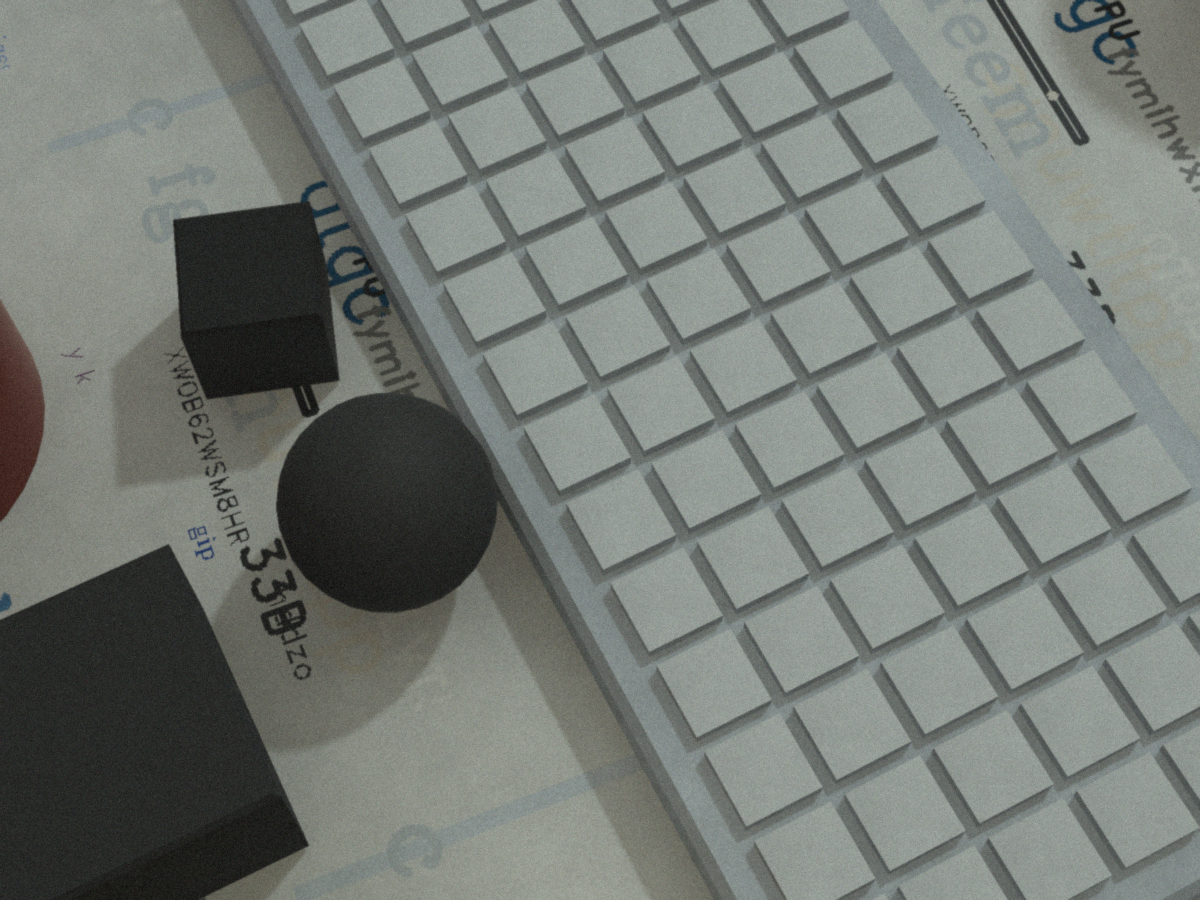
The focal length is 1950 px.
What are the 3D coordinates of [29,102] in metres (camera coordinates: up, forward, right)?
(0.080, 0.448, -0.131)

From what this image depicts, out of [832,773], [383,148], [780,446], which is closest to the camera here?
[832,773]

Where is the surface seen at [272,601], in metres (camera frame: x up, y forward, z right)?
(-0.031, 0.393, -0.066)

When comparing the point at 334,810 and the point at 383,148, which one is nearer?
the point at 334,810

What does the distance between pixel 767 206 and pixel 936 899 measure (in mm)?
149

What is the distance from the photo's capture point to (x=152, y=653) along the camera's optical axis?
351 millimetres

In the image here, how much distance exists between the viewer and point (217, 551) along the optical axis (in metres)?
0.398

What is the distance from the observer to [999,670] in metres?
0.367

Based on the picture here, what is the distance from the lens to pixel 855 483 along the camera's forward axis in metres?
0.384

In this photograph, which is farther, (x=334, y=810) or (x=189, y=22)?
(x=189, y=22)

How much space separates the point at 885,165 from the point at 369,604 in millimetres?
148

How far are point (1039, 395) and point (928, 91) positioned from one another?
7.9 cm

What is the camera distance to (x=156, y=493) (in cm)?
40.4

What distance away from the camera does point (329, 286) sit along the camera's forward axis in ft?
1.393

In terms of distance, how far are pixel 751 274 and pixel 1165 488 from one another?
0.094 meters

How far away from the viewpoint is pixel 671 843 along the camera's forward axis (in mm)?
370

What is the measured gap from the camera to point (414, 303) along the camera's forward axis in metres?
0.407
